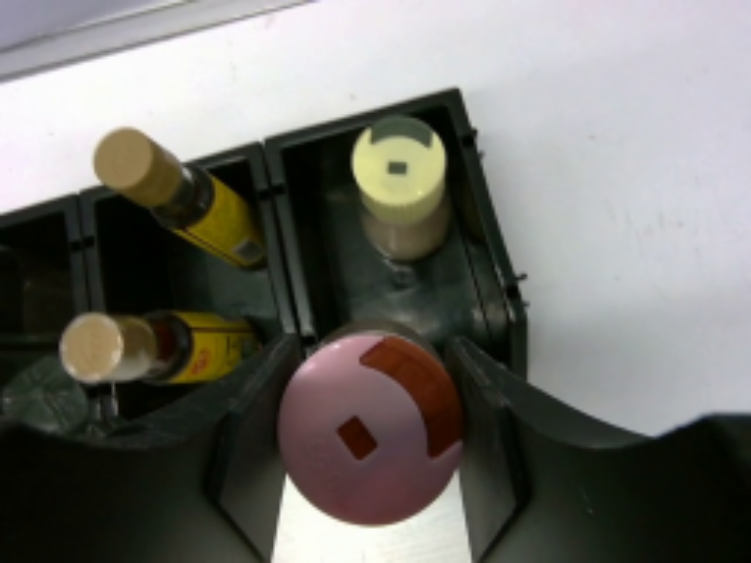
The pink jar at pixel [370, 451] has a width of two inches.
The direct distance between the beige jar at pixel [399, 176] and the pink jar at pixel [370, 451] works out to six inches.
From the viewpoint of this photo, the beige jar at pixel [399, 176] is nine inches away.
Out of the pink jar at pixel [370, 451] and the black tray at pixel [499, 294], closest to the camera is the pink jar.
